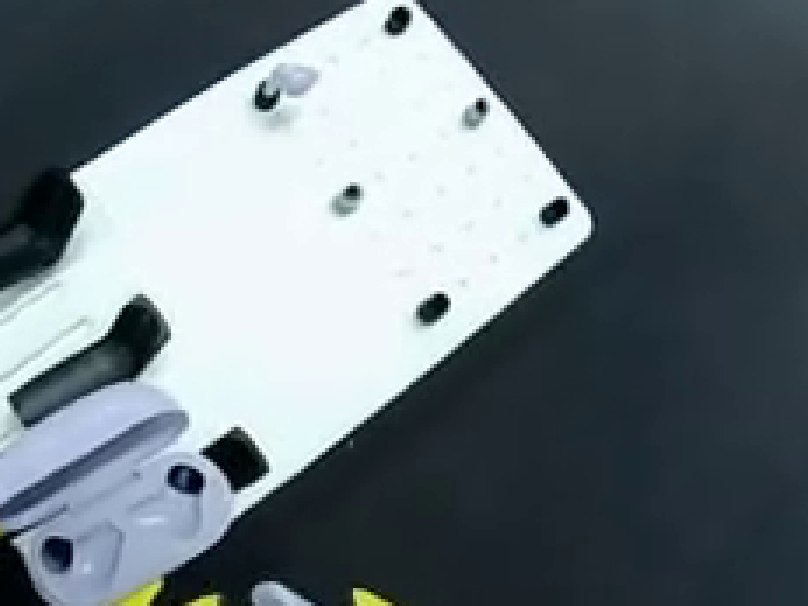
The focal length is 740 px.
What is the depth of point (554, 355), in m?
0.332
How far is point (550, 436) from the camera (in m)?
0.325
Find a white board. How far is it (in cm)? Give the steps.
Position in the image: (288, 299)
Edge pixels: (135, 139), (342, 439)
Span in the image = sqrt((342 - 135)**2 + (439 - 139)**2) = 364 px
Real span ~ 15.6 cm
Depth = focal length * real span / span in the image = 740 * 15.6 / 364 = 31.7 cm
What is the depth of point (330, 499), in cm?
30.2
